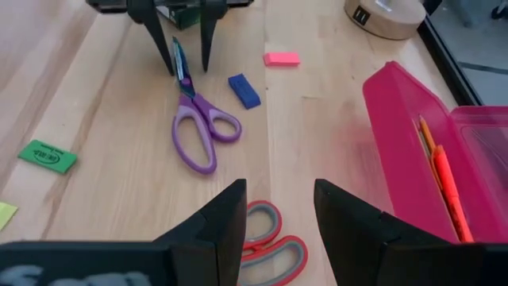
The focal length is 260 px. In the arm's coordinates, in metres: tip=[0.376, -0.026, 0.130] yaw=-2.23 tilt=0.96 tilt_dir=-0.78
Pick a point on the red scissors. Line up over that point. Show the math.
Red scissors: pixel (255, 243)
Going straight down, the gripper lands at: (241, 254)
Error right in the picture ≈ 0.010 m
Error up in the picture ≈ 0.008 m
Picture right, in the arm's axes = (cos(yaw), sin(yaw)) = (cos(-2.23), sin(-2.23)) = (-0.612, -0.790)
Picture up, in the arm's axes = (-sin(yaw), cos(yaw)) = (0.790, -0.612)
Move = error right × picture right + error up × picture up = 0.010 × (-0.612, -0.790) + 0.008 × (0.790, -0.612) = (0.000, -0.013) m
Goal = tip + move = (0.376, -0.026) + (0.000, -0.013) = (0.376, -0.039) m
Length of the move = √(0.000² + (-0.013)²) = 0.013 m
Lined up before moving (within 0.02 m)? 0.013 < 0.02, so yes
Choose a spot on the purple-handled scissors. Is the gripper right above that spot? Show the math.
Purple-handled scissors: pixel (196, 108)
Going straight down, the gripper lands at: (241, 254)
Error right in the picture ≈ -0.057 m
Error up in the picture ≈ 0.150 m
Picture right, in the arm's axes = (cos(yaw), sin(yaw)) = (cos(-2.23), sin(-2.23)) = (-0.612, -0.790)
Picture up, in the arm's axes = (-sin(yaw), cos(yaw)) = (0.790, -0.612)
Move = error right × picture right + error up × picture up = -0.057 × (-0.612, -0.790) + 0.150 × (0.790, -0.612) = (0.153, -0.047) m
Goal = tip + move = (0.376, -0.026) + (0.153, -0.047) = (0.529, -0.073) m
Length of the move = √(0.153² + (-0.047)²) = 0.160 m
Lined up (within 0.02 m)? 0.160 ≥ 0.02, so no
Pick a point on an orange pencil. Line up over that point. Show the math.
Orange pencil: pixel (450, 194)
Going straight down, the gripper lands at: (241, 254)
Error right in the picture ≈ 0.220 m
Error up in the picture ≈ 0.063 m
Picture right, in the arm's axes = (cos(yaw), sin(yaw)) = (cos(-2.23), sin(-2.23)) = (-0.612, -0.790)
Picture up, in the arm's axes = (-sin(yaw), cos(yaw)) = (0.790, -0.612)
Move = error right × picture right + error up × picture up = 0.220 × (-0.612, -0.790) + 0.063 × (0.790, -0.612) = (-0.085, -0.212) m
Goal = tip + move = (0.376, -0.026) + (-0.085, -0.212) = (0.291, -0.238) m
Length of the move = √((-0.085)² + (-0.212)²) = 0.228 m
Lined up before moving (within 0.02 m)? 0.228 ≥ 0.02, so no
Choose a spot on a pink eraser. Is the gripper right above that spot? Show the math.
Pink eraser: pixel (275, 59)
Going straight down, the gripper lands at: (241, 254)
Error right in the picture ≈ 0.039 m
Error up in the picture ≈ 0.253 m
Picture right, in the arm's axes = (cos(yaw), sin(yaw)) = (cos(-2.23), sin(-2.23)) = (-0.612, -0.790)
Picture up, in the arm's axes = (-sin(yaw), cos(yaw)) = (0.790, -0.612)
Move = error right × picture right + error up × picture up = 0.039 × (-0.612, -0.790) + 0.253 × (0.790, -0.612) = (0.176, -0.186) m
Goal = tip + move = (0.376, -0.026) + (0.176, -0.186) = (0.552, -0.212) m
Length of the move = √(0.176² + (-0.186)²) = 0.256 m
Lined up (within 0.02 m)? 0.256 ≥ 0.02, so no
